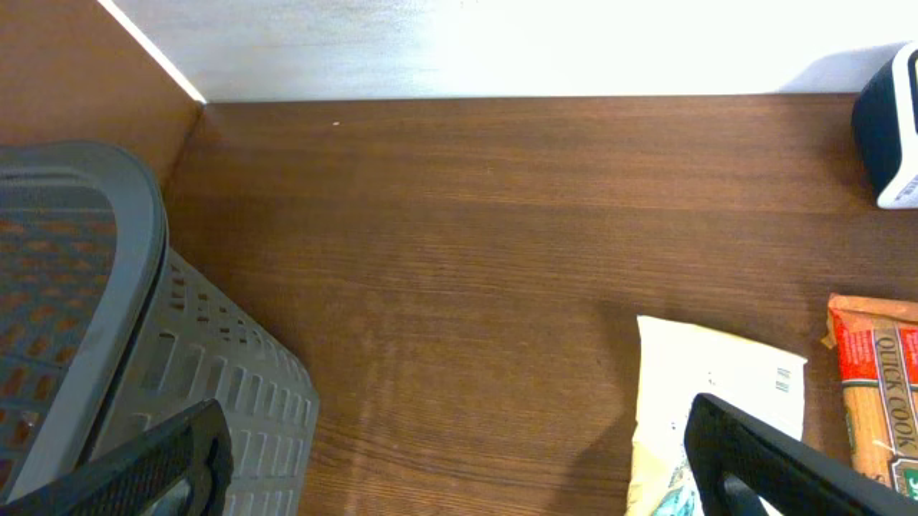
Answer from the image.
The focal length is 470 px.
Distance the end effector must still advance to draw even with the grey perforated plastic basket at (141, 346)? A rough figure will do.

0.07 meters forward.

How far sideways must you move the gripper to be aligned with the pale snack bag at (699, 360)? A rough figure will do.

Close to 0.18 meters to the right.

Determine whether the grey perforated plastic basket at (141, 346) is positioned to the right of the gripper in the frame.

no

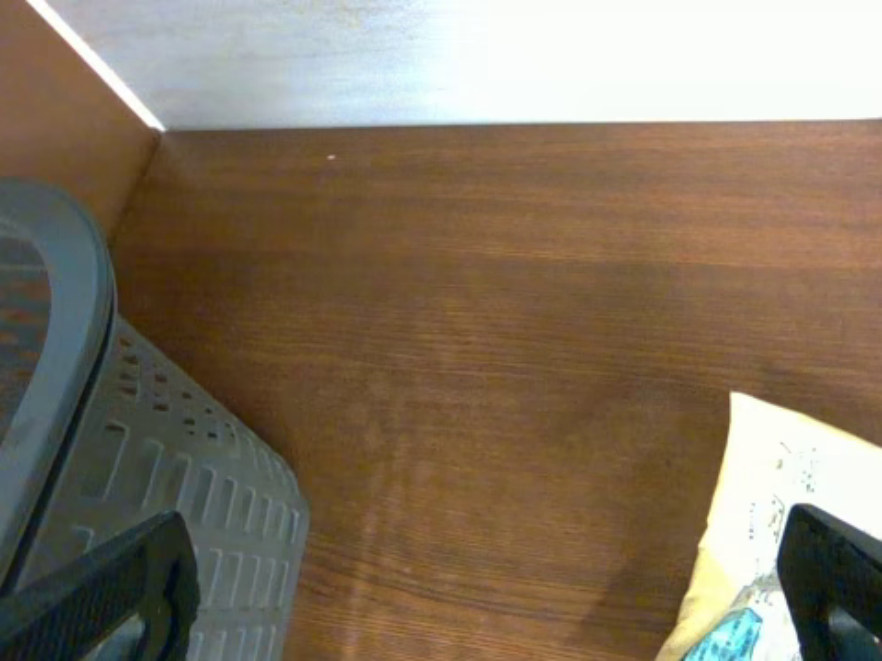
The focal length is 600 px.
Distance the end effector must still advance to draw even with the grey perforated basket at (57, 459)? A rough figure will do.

0.07 meters forward.

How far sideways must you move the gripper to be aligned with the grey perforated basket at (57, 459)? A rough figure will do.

Close to 0.13 meters to the left.

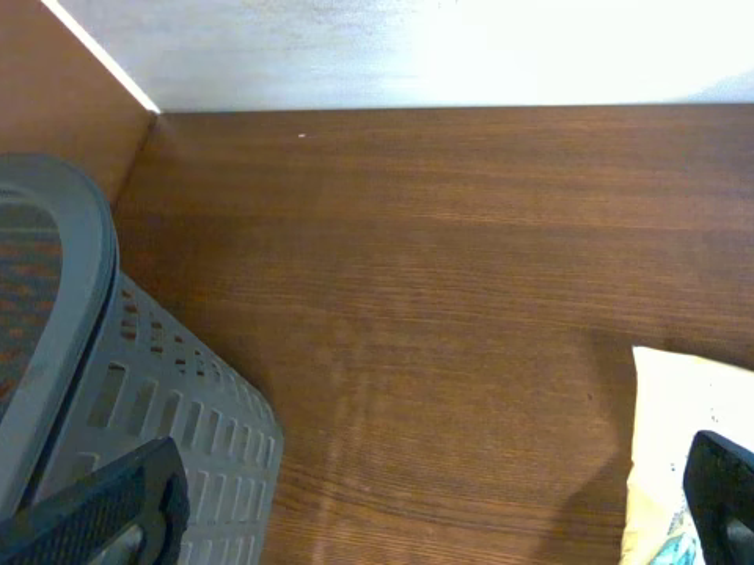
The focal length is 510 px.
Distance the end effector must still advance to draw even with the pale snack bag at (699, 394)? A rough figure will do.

0.21 meters forward.

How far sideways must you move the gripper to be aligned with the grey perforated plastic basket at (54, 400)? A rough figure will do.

Close to 0.12 meters to the left.

